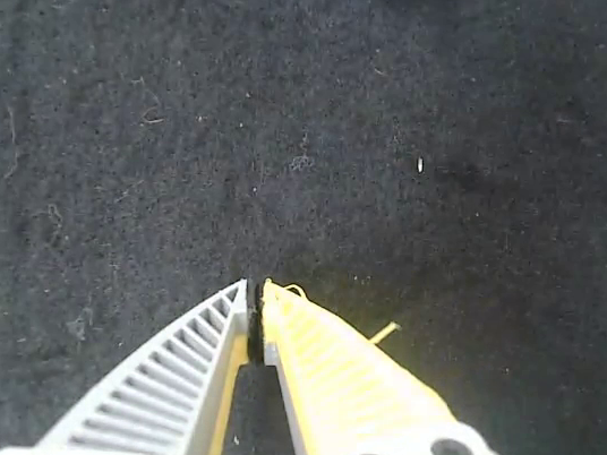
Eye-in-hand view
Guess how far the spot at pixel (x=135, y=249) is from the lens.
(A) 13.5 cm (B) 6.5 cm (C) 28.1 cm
A
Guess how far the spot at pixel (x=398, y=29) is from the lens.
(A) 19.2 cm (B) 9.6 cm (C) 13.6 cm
C
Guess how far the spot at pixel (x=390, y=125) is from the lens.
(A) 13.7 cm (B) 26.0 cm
A
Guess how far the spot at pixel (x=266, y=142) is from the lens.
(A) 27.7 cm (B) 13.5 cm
B
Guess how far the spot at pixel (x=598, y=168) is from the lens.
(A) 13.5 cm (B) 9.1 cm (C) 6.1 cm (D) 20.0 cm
A
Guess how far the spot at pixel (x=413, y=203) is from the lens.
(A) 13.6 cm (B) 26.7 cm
A
